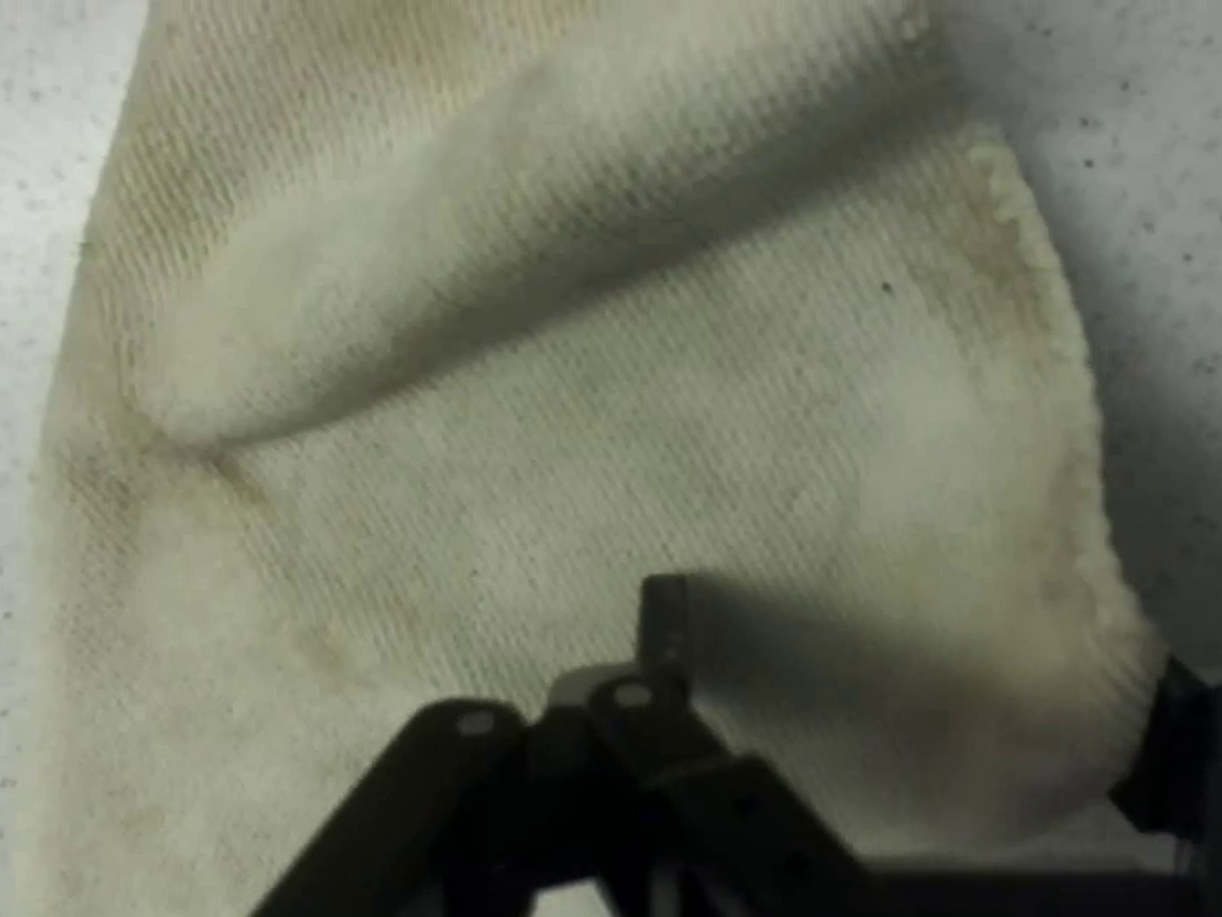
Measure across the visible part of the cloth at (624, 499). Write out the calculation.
True size ~ 18.1 cm
Endpoints: (35, 499), (1100, 499)
Size in the image = 1100 - 35 = 1065 px
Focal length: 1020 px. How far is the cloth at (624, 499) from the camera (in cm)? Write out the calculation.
Distance = focal length * true size / size in the image = 1020 * 18.1 / 1065 = 17.3 cm
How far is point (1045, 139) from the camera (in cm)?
15.1
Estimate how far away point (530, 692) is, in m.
0.180
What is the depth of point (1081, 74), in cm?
14.9
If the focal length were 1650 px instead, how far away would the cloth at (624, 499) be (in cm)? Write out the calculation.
Distance = focal length * true size / size in the image = 1650 * 18.1 / 1065 = 28.0 cm
